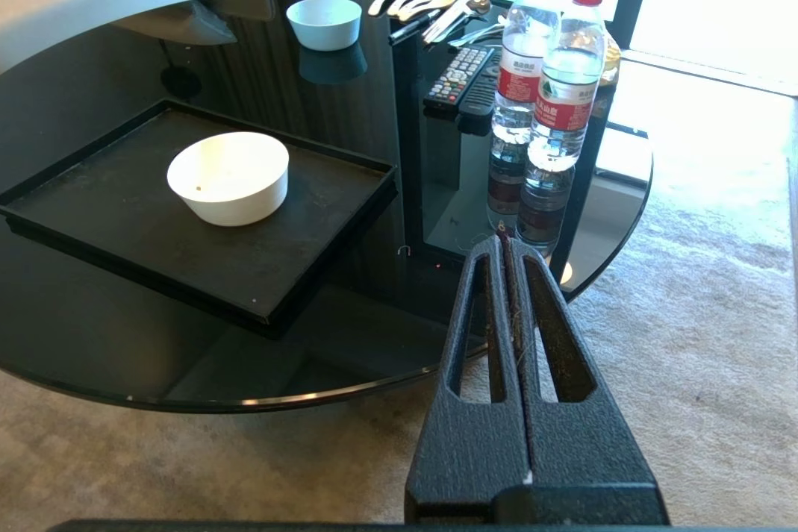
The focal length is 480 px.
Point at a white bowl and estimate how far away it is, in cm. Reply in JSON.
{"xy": [229, 169], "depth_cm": 54.4}
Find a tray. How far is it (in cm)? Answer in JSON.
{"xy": [96, 207], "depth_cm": 51.7}
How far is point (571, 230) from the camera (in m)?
0.53
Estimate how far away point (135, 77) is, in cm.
71.2
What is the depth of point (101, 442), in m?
0.79
